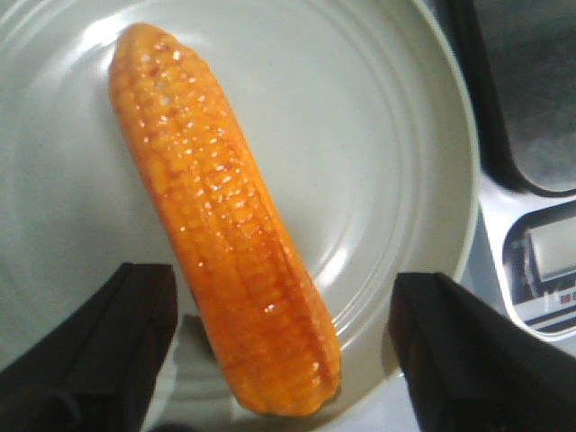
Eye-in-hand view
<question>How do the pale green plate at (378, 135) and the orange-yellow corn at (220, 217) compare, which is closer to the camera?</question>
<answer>The orange-yellow corn</answer>
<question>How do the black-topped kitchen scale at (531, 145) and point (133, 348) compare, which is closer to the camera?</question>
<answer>Point (133, 348)</answer>
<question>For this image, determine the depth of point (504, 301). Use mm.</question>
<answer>Around 172 millimeters</answer>
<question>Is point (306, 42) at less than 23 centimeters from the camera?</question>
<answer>Yes</answer>
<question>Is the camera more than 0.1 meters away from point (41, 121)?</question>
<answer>Yes</answer>
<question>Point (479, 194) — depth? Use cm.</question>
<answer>Around 17.2 centimeters</answer>
